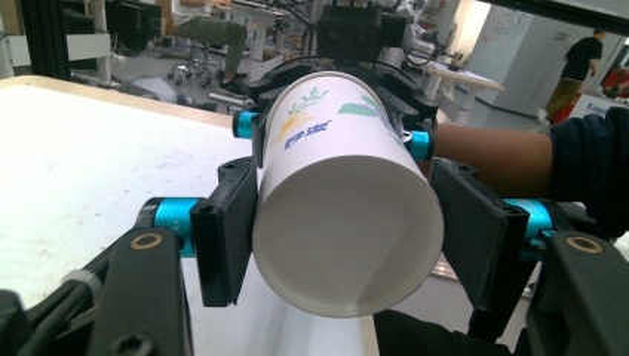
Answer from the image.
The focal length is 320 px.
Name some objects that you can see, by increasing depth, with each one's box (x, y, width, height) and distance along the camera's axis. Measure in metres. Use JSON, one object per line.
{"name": "white desk", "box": [0, 77, 377, 279], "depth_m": 0.329}
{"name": "white desk", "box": [0, 0, 111, 85], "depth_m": 2.183}
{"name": "office chair", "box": [166, 42, 57, 46], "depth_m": 3.253}

